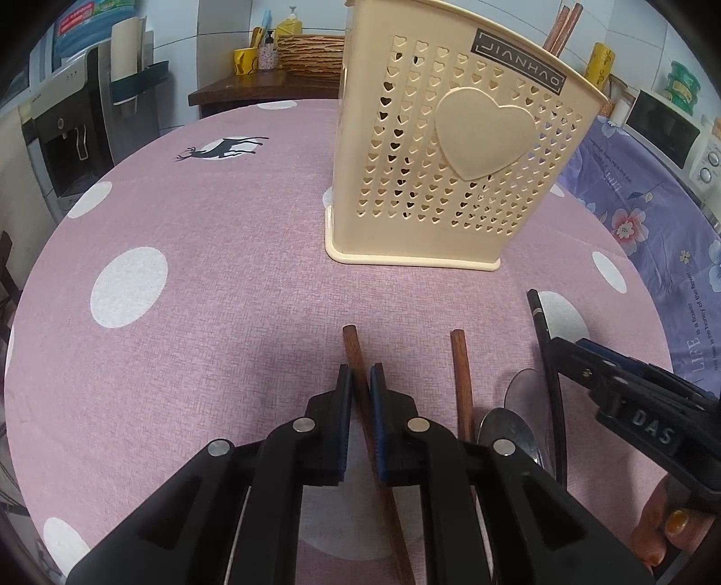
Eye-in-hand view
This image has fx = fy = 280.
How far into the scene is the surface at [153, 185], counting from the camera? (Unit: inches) 8.0
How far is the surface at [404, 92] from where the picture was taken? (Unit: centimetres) 8.7
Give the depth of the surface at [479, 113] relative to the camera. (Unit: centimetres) 9.3
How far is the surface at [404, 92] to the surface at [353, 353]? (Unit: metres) 0.123
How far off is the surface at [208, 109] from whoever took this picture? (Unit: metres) 0.554
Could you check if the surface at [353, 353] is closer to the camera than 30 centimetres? yep
